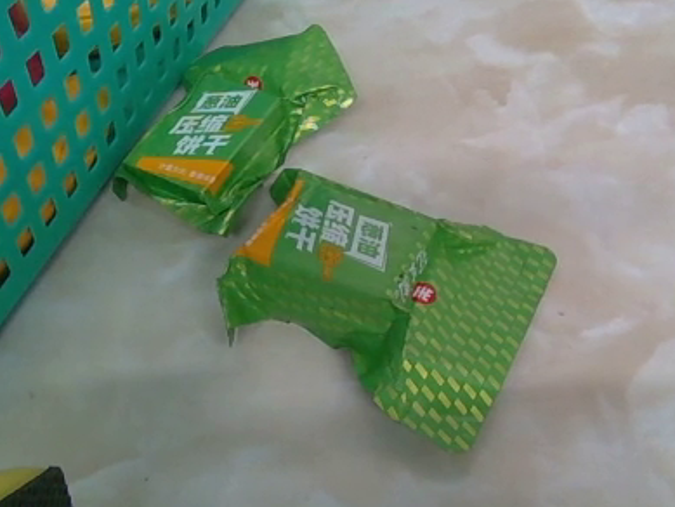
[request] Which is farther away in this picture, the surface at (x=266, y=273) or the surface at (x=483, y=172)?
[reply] The surface at (x=483, y=172).
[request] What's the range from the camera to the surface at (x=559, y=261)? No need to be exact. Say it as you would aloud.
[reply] Nineteen centimetres.
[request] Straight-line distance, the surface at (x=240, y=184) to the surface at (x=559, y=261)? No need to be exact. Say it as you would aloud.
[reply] Nine centimetres.
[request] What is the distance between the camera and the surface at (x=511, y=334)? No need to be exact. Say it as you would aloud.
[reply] Seventeen centimetres.
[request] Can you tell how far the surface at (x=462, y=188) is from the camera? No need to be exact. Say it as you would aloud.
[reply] Twenty-one centimetres.
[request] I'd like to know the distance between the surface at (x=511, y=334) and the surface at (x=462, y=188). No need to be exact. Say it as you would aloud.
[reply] Six centimetres.
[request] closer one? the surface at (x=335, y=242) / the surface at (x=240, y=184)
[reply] The surface at (x=335, y=242).
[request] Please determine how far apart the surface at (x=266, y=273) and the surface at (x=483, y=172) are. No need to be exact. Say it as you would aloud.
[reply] Eight centimetres.
